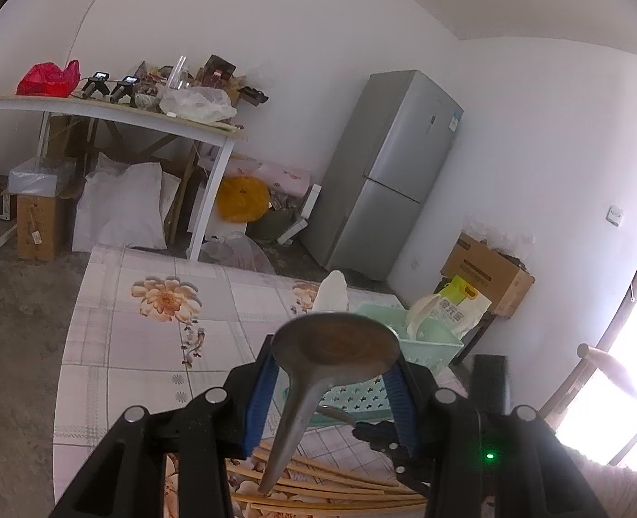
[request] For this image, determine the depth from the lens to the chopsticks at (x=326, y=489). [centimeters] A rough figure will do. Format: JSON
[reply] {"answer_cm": 21}
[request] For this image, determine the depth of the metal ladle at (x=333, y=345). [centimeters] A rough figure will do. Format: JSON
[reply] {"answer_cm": 9}
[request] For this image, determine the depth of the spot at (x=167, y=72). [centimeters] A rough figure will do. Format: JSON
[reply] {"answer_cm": 132}
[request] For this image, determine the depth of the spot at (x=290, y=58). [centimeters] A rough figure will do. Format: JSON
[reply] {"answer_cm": 171}
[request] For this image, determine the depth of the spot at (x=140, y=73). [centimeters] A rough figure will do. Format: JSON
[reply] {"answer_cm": 115}
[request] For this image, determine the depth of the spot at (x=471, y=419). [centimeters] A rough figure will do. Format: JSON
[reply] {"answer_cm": 6}
